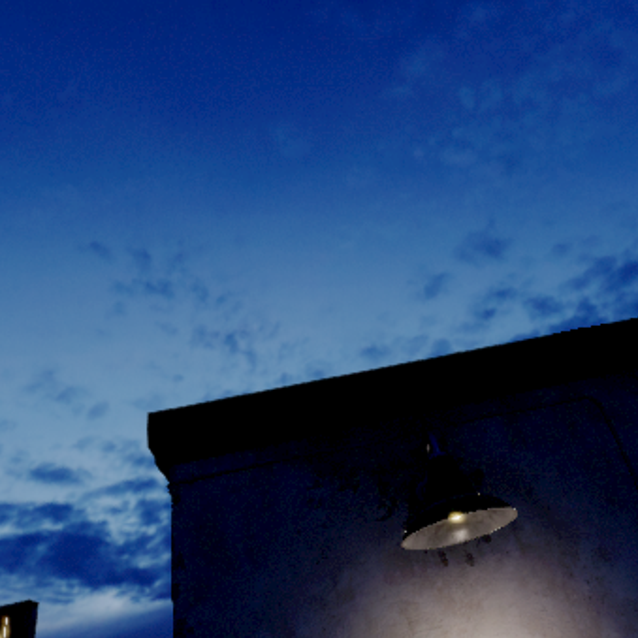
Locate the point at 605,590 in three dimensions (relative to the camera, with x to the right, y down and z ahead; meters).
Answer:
(1.27, 1.19, 2.64)

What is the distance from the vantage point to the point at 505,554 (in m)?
2.76

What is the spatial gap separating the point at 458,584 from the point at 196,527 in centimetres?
121

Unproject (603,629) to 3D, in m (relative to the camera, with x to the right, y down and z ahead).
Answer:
(1.22, 1.31, 2.57)

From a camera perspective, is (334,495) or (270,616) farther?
(334,495)

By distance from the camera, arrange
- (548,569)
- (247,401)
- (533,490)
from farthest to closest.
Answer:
(247,401) → (533,490) → (548,569)

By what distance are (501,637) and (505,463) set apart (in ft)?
2.43

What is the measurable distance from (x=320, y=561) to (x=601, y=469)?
1.42m

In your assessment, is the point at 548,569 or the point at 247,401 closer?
the point at 548,569

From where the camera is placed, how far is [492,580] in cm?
270

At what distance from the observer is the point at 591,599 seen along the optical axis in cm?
263

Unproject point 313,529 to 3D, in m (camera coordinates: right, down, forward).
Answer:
(-0.01, 0.97, 2.89)

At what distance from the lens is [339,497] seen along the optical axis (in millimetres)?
2955

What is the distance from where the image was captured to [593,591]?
2642mm

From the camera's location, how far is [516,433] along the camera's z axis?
3.05 metres

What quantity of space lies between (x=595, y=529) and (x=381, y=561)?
100cm

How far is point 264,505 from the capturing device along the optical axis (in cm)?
297

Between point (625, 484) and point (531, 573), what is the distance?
65 cm

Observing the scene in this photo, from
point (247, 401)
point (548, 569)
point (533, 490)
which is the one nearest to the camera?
point (548, 569)

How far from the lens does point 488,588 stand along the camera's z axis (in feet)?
8.83

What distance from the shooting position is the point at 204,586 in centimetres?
280

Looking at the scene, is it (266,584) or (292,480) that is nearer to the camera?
(266,584)

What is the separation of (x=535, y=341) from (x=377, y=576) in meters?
1.44
